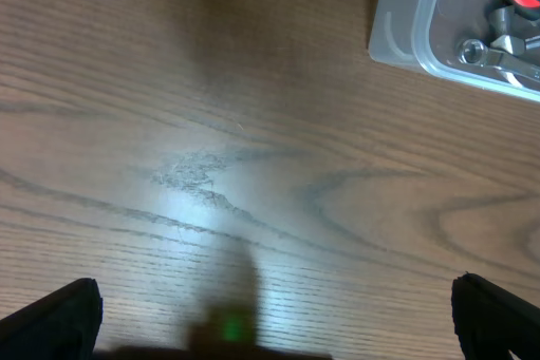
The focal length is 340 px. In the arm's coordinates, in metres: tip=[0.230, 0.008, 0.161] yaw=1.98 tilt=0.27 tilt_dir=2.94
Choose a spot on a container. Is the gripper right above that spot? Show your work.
Container: at (431, 11)
Going straight down, the gripper lands at: (251, 161)
Offset right in the image ≈ 0.078 m
Offset up in the image ≈ 0.090 m
Image right, in the arm's axes = (cos(yaw), sin(yaw)) = (cos(1.98), sin(1.98)) = (-0.398, 0.917)
Image up, in the arm's axes = (-sin(yaw), cos(yaw)) = (-0.917, -0.398)
Move = offset right · image right + offset up · image up = 0.078 · (-0.398, 0.917) + 0.090 · (-0.917, -0.398) = (-0.114, 0.036) m
Target = tip + move = (0.230, 0.008) + (-0.114, 0.036) = (0.116, 0.044) m
Length of the move = √((-0.114)² + 0.036²) = 0.120 m
Lined up (within 0.02 m)? 0.120 ≥ 0.02, so no
